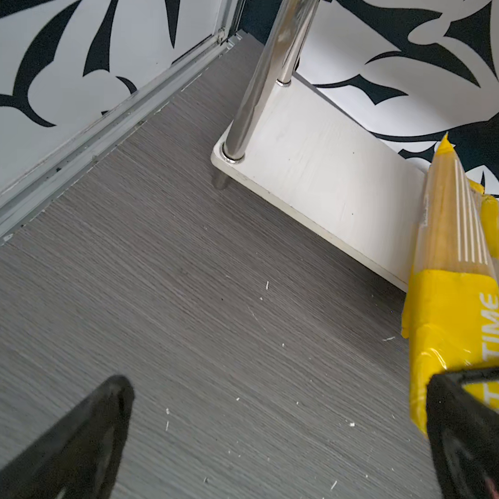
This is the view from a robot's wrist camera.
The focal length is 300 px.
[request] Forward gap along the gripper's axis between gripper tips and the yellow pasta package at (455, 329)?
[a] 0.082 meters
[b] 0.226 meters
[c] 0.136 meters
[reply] [c] 0.136 meters
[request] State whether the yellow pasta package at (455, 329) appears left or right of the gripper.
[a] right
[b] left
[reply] [a] right
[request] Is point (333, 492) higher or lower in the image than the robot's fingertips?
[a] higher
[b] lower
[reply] [b] lower
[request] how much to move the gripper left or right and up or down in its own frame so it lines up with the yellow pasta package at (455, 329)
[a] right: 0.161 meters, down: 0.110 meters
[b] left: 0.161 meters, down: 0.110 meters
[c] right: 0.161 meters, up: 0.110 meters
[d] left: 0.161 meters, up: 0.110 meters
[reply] [a] right: 0.161 meters, down: 0.110 meters
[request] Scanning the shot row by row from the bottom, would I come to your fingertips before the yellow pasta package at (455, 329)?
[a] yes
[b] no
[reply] [a] yes
